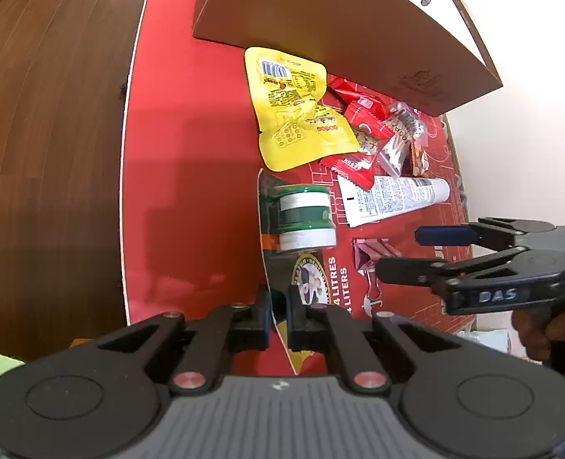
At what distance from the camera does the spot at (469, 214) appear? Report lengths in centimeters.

162.9 cm.

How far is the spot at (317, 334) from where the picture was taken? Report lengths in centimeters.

9.8 cm.

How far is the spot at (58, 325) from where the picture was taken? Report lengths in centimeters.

62.2 cm.

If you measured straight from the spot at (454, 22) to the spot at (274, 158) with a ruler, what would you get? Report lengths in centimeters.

36.9 cm.

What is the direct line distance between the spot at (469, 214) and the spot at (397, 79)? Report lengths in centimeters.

168.5 cm.

